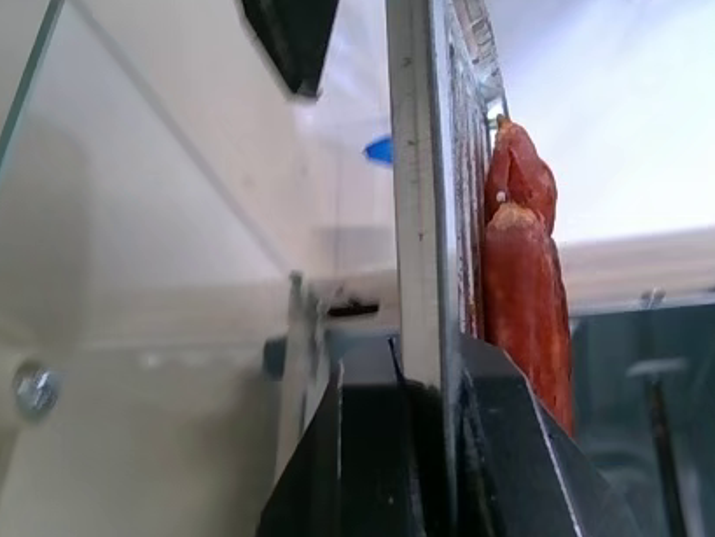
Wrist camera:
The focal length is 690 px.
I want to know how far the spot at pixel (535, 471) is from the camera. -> 0.061 meters
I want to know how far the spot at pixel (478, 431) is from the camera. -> 0.065 meters
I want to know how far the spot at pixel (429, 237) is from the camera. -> 0.073 meters
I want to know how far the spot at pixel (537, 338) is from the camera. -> 0.122 meters
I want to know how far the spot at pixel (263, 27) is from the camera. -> 0.132 meters
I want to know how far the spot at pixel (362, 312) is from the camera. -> 0.245 meters
